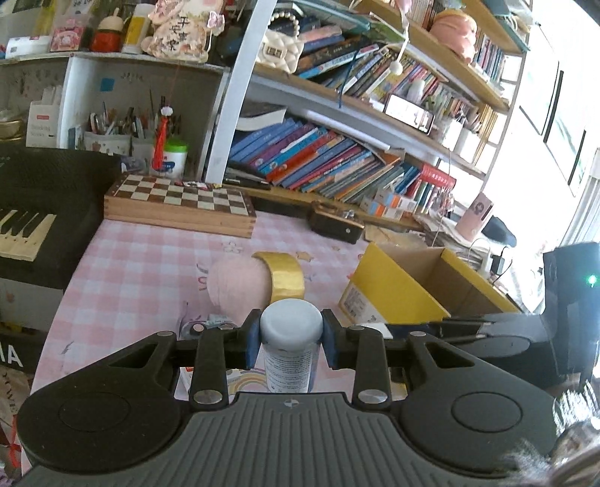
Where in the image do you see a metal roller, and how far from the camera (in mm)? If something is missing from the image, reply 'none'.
none

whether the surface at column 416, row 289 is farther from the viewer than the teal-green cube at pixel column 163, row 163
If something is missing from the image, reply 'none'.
none

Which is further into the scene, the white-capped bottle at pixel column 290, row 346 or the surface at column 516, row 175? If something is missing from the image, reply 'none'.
The more distant is the surface at column 516, row 175.

